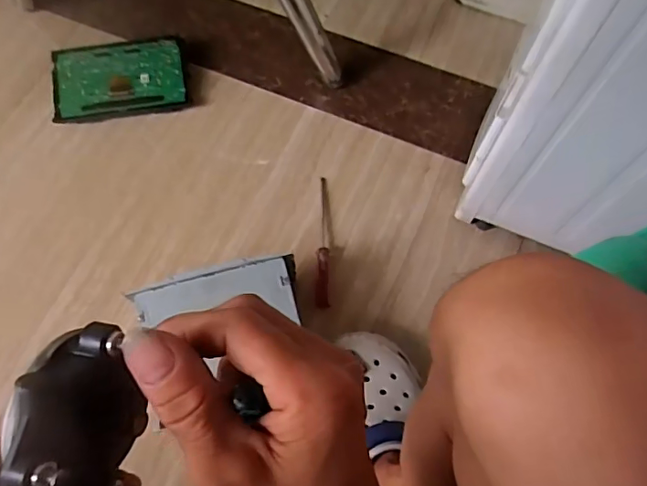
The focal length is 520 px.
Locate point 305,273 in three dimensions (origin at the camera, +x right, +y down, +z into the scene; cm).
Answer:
(-2.4, 4.0, 68.4)

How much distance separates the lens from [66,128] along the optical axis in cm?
77.7

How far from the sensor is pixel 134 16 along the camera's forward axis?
85.7cm

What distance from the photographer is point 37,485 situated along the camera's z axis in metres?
0.17

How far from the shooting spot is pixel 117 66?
779 mm

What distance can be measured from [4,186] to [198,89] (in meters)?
0.32

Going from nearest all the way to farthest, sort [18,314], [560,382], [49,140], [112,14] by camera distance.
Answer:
[560,382]
[18,314]
[49,140]
[112,14]

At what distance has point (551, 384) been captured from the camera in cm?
18.8

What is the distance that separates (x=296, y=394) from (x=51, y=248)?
65.2 centimetres

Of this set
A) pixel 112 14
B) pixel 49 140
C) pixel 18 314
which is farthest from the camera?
pixel 112 14

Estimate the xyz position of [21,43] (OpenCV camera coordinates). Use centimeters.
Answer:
(-49.2, -32.5, 84.4)

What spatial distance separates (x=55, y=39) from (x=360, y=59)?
1.656 ft

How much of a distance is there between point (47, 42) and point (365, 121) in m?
0.54

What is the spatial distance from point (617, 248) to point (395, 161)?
382 mm

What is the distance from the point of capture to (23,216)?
0.75 meters

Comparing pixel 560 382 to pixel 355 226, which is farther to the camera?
pixel 355 226

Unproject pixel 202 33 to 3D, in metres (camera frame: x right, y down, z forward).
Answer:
(-0.194, -0.337, 0.831)

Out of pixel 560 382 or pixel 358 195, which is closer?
pixel 560 382

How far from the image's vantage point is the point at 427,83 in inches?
30.45

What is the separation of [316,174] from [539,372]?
1.890 feet

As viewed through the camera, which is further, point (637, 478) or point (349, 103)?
point (349, 103)

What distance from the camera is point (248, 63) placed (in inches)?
31.53

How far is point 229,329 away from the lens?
195mm
